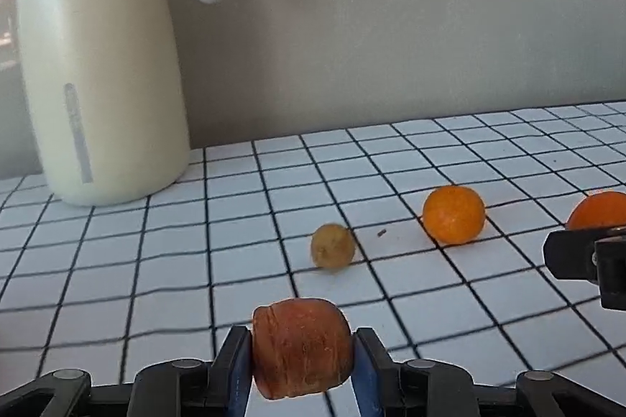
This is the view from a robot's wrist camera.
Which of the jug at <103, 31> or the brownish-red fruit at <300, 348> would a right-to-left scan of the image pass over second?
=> the jug
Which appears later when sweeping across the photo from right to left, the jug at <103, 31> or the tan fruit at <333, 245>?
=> the jug
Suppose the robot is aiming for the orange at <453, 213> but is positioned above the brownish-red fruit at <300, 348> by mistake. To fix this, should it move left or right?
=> right
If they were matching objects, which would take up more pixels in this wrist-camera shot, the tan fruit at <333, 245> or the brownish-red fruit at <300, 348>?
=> the brownish-red fruit
